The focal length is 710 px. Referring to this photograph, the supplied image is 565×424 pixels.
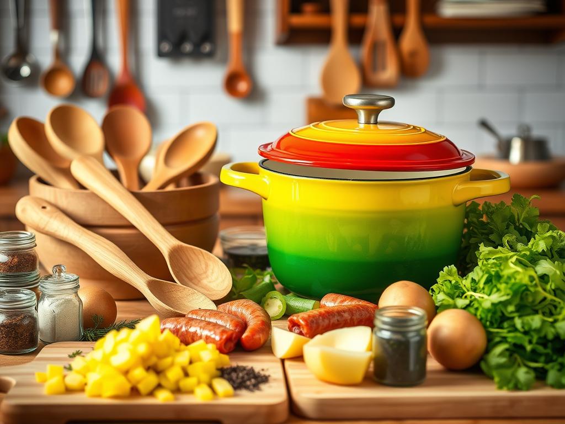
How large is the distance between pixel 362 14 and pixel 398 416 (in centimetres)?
229

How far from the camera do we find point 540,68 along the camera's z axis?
3.04 m

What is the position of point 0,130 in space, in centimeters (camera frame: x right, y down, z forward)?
(-117, -34, 294)

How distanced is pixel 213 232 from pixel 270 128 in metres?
1.72

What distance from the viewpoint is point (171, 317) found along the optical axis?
1.09 metres

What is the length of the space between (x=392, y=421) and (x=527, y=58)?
99.9 inches

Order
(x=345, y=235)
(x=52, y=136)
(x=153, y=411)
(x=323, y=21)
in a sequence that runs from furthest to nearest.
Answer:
(x=323, y=21)
(x=52, y=136)
(x=345, y=235)
(x=153, y=411)

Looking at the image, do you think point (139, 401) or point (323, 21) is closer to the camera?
point (139, 401)

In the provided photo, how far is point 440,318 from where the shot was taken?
3.07 ft

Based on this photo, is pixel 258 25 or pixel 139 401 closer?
pixel 139 401

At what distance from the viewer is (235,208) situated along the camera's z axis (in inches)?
96.7

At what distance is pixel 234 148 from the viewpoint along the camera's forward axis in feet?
9.88

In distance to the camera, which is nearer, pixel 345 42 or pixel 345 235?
pixel 345 235

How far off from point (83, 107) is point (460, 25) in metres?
1.55

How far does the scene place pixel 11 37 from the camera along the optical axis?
2.87 metres

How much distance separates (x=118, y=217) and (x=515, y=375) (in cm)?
70

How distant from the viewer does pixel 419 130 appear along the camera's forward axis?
3.92ft

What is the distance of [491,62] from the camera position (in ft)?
9.92

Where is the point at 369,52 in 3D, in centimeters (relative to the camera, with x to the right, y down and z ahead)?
(35, -65, 288)

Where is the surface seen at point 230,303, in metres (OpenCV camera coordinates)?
(-0.08, 0.14, 1.11)

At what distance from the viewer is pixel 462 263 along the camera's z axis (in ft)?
4.20

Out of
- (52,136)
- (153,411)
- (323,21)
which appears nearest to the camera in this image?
(153,411)

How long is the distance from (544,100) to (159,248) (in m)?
2.38
